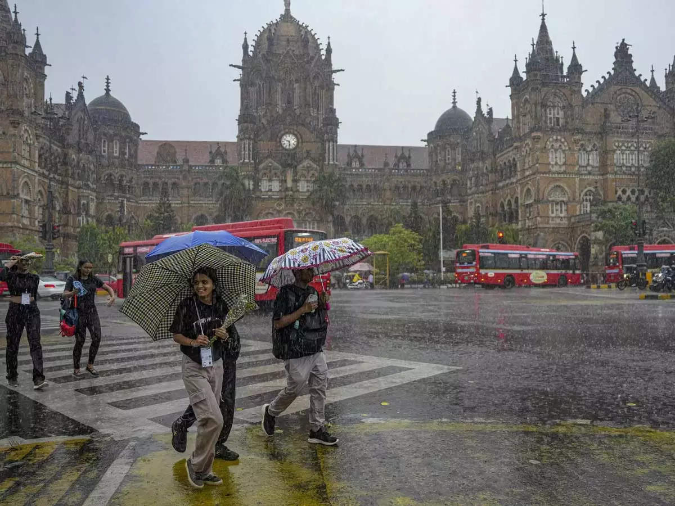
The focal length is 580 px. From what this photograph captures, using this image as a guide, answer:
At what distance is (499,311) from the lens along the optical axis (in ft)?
63.9

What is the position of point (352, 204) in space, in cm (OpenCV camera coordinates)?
(197, -613, 7456)

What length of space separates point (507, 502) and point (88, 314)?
6742mm

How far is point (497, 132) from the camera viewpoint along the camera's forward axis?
71000 millimetres

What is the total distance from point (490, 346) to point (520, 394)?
406 cm

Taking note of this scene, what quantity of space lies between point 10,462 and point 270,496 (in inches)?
95.1

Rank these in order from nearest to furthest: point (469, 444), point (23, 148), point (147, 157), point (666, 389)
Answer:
point (469, 444)
point (666, 389)
point (23, 148)
point (147, 157)

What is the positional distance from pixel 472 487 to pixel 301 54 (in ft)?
253

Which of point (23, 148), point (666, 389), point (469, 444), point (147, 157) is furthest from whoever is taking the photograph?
point (147, 157)

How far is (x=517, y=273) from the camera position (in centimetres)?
4019

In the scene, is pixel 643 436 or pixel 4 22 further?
pixel 4 22

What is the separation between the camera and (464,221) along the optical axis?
2867 inches

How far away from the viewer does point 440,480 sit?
4.33m

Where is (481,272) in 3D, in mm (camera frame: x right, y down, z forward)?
(9597, 1291, 38906)

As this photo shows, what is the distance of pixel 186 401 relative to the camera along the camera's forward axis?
7.00 metres

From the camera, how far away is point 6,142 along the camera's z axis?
47.6 m

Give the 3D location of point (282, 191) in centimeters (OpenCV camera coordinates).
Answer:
(-652, -732, 6950)

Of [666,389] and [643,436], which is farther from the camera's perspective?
[666,389]

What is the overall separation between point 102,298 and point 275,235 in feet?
53.0

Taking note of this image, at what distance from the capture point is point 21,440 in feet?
18.2

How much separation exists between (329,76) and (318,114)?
5857 millimetres

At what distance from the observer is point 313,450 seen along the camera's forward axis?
5062 millimetres

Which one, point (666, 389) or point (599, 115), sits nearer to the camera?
point (666, 389)
